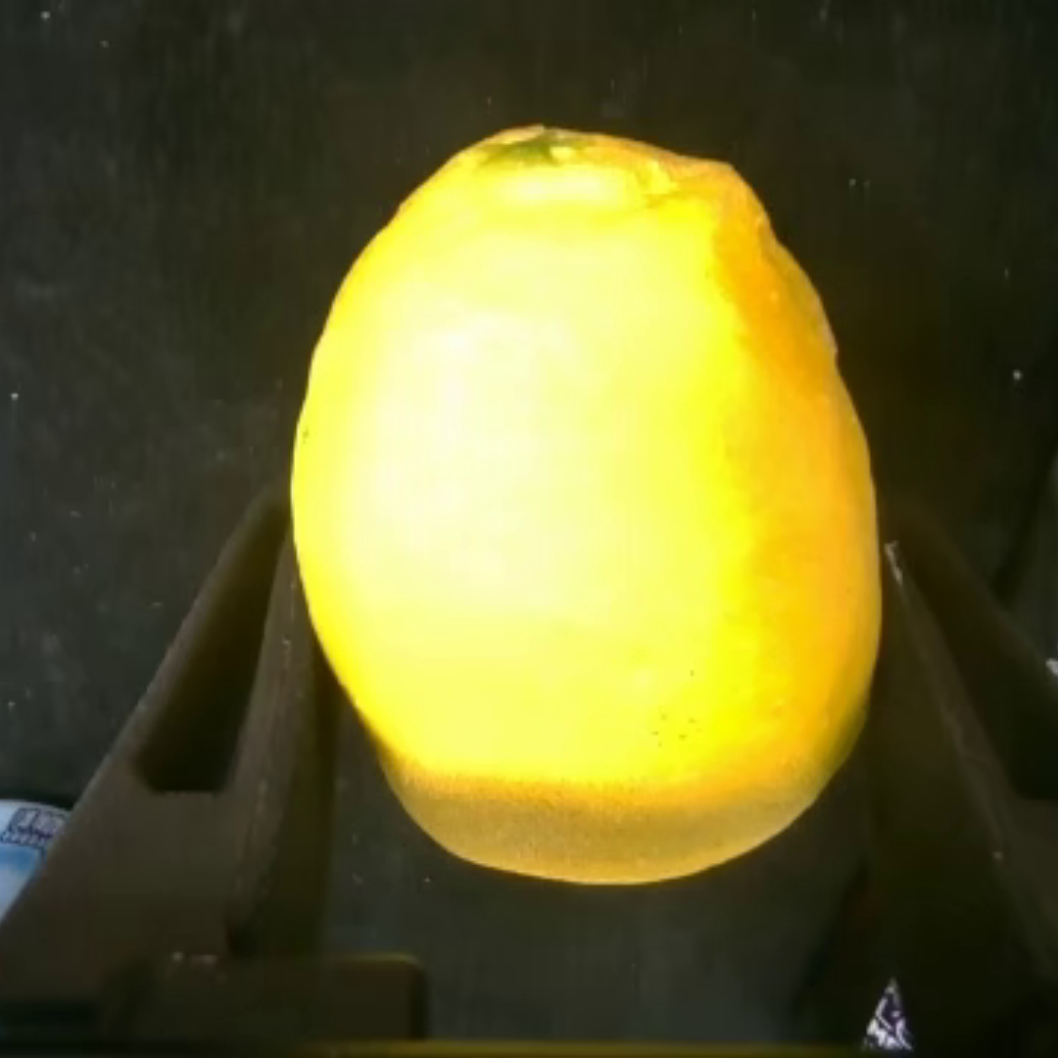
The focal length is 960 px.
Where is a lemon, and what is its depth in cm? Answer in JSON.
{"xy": [586, 504], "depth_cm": 8.6}
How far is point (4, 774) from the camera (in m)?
0.164
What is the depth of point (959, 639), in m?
0.103
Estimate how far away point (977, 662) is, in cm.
10.0
